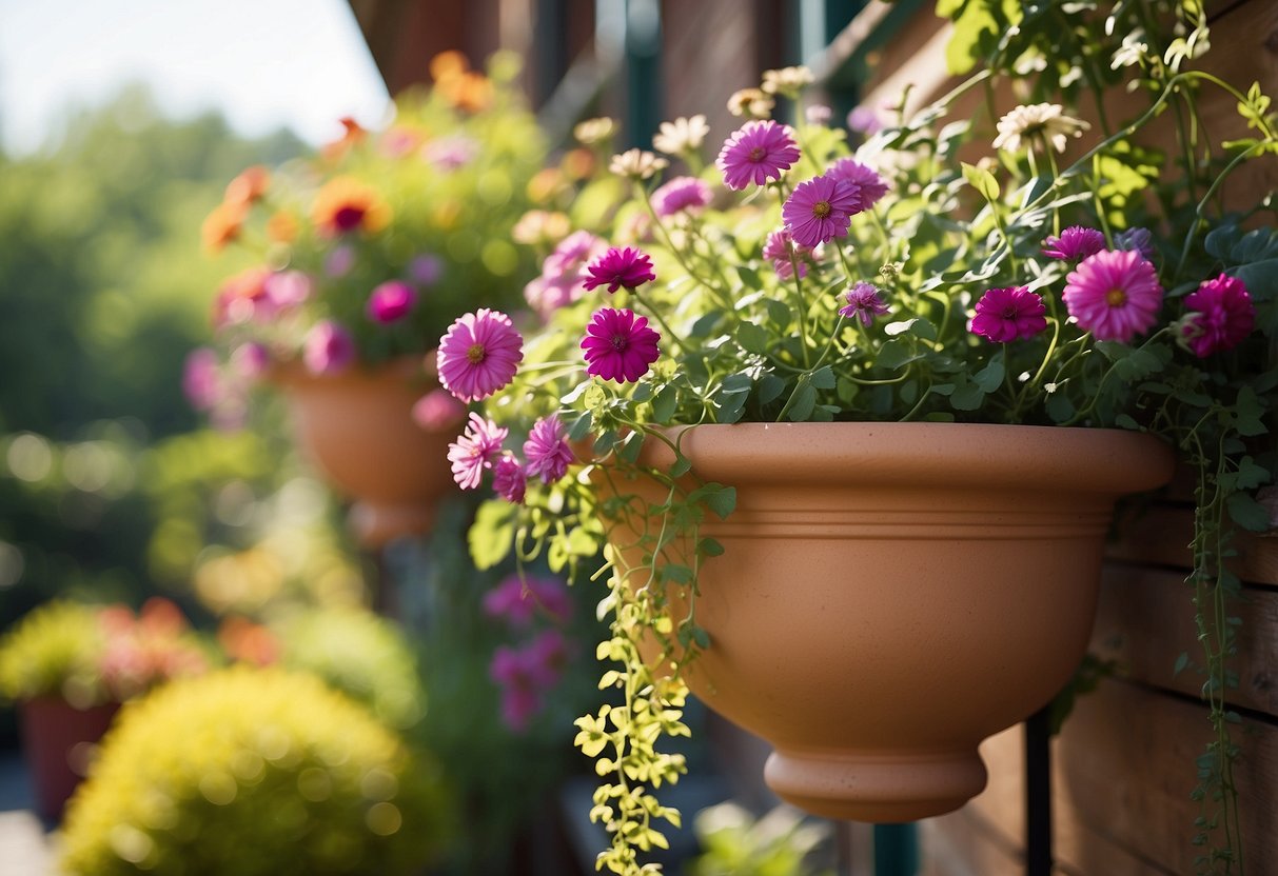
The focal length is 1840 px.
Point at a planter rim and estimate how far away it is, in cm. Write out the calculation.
Pixel: (925, 456)
Edge pixels: (646, 449), (1175, 460)
Size in the image = √((1175 - 646)² + (460 - 449)²) = 529 px
Real size ≈ 32.5 cm
Depth = focal length · real size / size in the image = 1840 · 32.5 / 529 = 113.0 cm
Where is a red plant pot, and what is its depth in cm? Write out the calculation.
Pixel: (60, 748)
Edge pixels: (42, 817), (70, 703)
Size in the image = √((70 - 42)² + (817 - 703)²) = 117 px
Real size ≈ 21.2 cm
Depth = focal length · real size / size in the image = 1840 · 21.2 / 117 = 333.4 cm
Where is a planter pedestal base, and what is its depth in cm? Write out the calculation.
Pixel: (876, 781)
Edge pixels: (766, 779), (983, 784)
Size in the image = √((983 - 766)² + (784 - 779)²) = 217 px
Real size ≈ 14.3 cm
Depth = focal length · real size / size in the image = 1840 · 14.3 / 217 = 121.3 cm
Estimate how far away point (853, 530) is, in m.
1.16
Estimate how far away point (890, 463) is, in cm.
112.2
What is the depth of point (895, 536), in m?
1.16
